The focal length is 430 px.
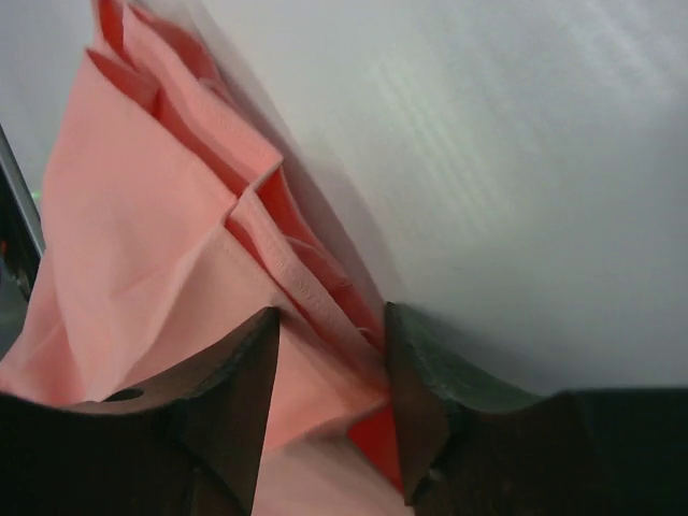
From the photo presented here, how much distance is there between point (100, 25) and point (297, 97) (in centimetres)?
12.3

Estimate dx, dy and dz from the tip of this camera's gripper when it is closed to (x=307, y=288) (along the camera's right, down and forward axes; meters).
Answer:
(-0.008, -0.010, -0.003)

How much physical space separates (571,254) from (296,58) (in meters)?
0.11

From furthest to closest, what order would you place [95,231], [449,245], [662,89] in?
1. [95,231]
2. [449,245]
3. [662,89]

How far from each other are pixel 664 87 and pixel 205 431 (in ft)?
0.37

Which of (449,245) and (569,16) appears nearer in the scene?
(569,16)

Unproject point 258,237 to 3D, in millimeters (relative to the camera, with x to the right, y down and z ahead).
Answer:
(-31, -9, 152)

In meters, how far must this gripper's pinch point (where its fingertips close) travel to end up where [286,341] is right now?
0.02

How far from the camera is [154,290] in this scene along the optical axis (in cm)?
19.1

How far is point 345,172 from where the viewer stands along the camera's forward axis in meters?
0.15

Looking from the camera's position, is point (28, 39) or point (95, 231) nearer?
point (95, 231)

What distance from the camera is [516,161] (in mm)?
108

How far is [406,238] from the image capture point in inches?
5.34

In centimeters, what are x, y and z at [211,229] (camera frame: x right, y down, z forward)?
(-5.3, -1.3, 16.8)

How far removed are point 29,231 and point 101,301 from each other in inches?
12.21

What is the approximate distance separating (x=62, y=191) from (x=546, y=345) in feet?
0.81

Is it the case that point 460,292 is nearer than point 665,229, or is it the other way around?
point 665,229

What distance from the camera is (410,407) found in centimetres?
9.5

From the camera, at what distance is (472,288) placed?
124mm

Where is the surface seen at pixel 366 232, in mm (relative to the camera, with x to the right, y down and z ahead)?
(7, -10, 146)

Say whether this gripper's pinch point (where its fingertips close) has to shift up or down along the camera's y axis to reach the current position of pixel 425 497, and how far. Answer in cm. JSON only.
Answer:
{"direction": "down", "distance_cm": 2.6}

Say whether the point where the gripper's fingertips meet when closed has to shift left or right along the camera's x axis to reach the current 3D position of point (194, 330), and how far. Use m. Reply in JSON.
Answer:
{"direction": "left", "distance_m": 0.060}

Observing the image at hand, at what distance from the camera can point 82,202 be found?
0.726ft

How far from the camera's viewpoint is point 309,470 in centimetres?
15.8

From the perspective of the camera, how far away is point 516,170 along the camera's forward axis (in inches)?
4.28

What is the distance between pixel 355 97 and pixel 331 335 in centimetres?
8.0

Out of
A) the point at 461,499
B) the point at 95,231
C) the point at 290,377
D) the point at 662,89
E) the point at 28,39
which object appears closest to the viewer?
the point at 461,499
